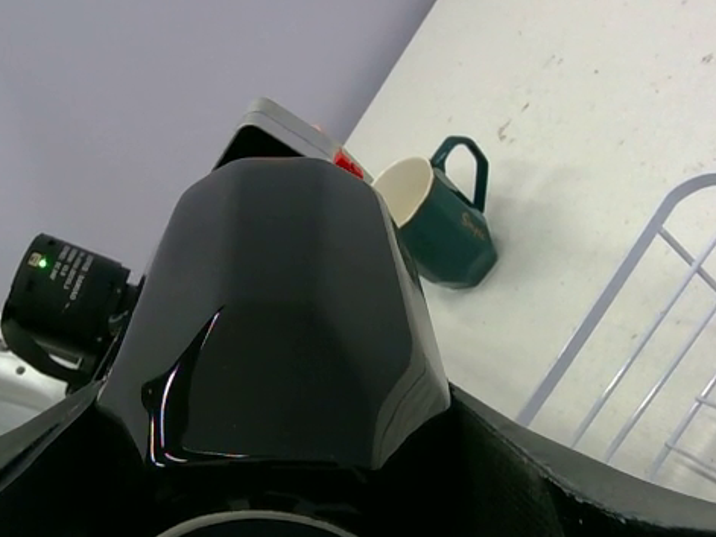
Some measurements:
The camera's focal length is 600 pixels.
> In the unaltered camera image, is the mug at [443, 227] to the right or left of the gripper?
right
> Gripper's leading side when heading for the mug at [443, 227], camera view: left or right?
right
